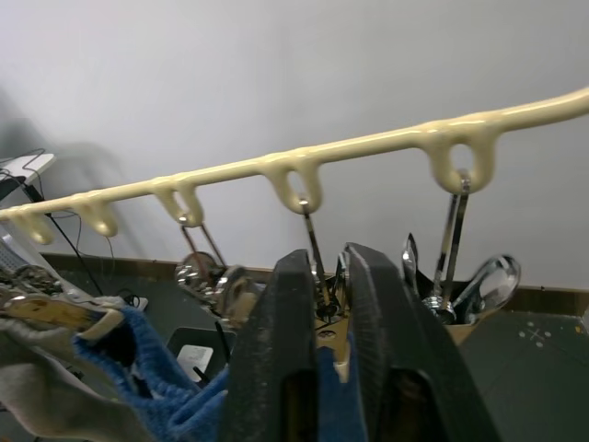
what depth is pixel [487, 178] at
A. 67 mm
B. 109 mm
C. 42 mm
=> B
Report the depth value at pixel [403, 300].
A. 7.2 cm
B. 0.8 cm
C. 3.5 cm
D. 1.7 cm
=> A
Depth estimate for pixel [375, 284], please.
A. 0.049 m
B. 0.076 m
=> B
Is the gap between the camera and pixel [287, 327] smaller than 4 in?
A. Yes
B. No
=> A
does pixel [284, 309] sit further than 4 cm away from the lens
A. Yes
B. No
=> A
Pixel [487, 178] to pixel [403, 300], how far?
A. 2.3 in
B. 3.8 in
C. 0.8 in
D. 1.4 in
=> A
